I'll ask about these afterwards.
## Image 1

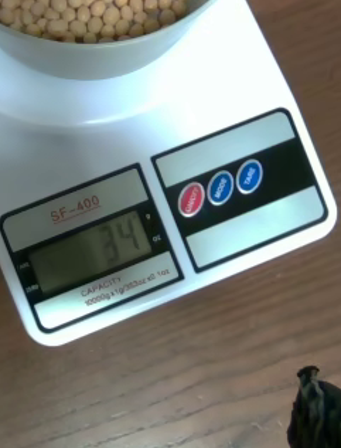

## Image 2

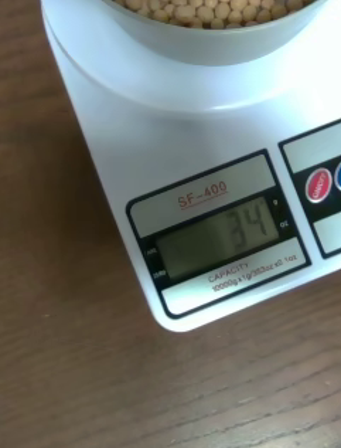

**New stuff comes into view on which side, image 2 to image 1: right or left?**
Right.

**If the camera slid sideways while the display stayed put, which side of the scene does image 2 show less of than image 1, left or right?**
Right.

